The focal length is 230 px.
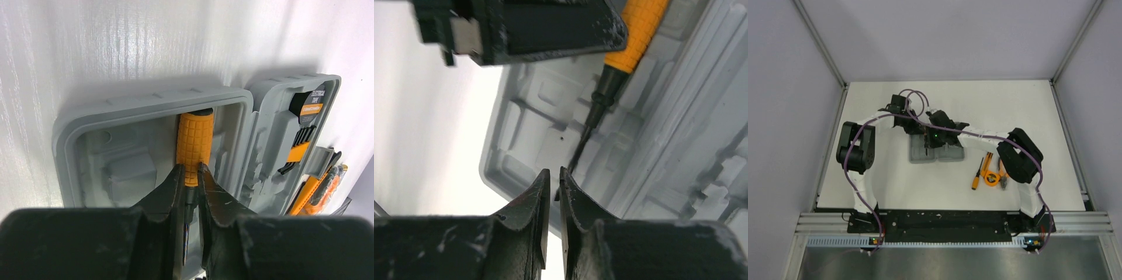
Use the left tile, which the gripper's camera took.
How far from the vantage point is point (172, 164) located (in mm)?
158

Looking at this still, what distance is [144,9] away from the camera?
106mm

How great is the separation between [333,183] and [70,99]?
468 mm

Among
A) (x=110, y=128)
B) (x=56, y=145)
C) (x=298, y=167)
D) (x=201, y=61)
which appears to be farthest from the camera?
(x=298, y=167)

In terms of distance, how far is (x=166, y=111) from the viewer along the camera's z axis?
0.12m

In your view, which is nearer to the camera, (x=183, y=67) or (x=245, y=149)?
(x=183, y=67)

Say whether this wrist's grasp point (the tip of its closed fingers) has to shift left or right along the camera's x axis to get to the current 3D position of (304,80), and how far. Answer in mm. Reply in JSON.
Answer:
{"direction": "right", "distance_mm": 92}

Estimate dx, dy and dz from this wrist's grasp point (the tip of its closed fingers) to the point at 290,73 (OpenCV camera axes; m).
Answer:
(0.088, -0.078, 0.051)

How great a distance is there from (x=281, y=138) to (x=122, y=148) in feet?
0.48

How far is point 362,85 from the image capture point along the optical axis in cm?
31.9

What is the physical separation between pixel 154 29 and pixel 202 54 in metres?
0.04

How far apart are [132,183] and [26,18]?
0.281 ft

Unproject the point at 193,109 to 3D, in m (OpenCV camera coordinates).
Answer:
(0.002, -0.017, 0.127)

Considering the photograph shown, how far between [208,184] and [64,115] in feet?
0.23

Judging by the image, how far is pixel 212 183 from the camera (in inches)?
4.23

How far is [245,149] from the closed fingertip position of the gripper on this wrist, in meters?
0.06

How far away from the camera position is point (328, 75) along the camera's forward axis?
20.8cm

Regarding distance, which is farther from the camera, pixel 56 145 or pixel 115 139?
pixel 115 139

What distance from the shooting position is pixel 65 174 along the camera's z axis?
103 millimetres

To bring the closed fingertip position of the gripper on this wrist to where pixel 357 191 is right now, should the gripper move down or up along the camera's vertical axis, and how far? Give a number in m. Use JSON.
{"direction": "down", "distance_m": 0.144}

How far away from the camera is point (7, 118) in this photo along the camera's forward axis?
0.310 feet

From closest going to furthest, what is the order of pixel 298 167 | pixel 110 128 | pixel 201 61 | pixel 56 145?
pixel 56 145, pixel 110 128, pixel 201 61, pixel 298 167

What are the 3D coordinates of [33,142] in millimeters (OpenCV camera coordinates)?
(-73, 1, 105)

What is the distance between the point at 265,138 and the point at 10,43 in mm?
185

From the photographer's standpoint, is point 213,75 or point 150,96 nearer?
point 150,96

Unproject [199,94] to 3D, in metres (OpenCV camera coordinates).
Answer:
(0.006, -0.027, 0.132)

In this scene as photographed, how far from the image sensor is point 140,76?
0.395 feet
